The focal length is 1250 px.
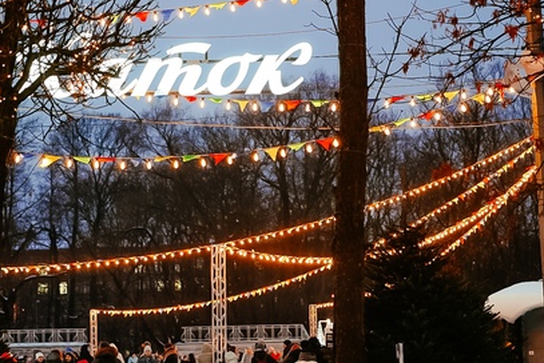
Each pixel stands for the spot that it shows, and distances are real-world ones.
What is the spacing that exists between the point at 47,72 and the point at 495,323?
6916mm

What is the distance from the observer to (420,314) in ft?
51.6

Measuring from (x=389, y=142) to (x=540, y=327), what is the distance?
121ft

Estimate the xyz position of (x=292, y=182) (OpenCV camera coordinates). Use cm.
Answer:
(96, 3, 5981)

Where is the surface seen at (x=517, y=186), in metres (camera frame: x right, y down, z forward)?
(4.65, 0.09, 23.63)

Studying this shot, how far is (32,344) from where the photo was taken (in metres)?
52.8

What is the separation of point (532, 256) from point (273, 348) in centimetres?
1114

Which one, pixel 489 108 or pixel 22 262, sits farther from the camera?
pixel 22 262

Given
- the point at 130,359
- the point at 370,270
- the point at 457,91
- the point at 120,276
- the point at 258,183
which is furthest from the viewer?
the point at 120,276

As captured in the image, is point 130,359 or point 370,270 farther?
point 130,359

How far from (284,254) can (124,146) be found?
44.6 ft

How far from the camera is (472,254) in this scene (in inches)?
1749

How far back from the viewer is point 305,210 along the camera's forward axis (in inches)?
2276

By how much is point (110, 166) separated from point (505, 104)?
53.0 metres

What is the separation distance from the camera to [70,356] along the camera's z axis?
1276 inches

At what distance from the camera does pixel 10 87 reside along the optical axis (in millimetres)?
13517

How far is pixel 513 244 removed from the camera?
4718cm

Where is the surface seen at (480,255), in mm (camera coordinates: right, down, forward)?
(8234, 2930, 49403)

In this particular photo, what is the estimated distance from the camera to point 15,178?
64.3m

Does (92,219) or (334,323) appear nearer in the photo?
(334,323)

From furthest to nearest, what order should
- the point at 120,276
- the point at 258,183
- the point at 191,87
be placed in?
the point at 120,276, the point at 258,183, the point at 191,87

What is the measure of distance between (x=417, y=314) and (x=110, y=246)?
51.5 m

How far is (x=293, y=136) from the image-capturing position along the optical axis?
2245 inches
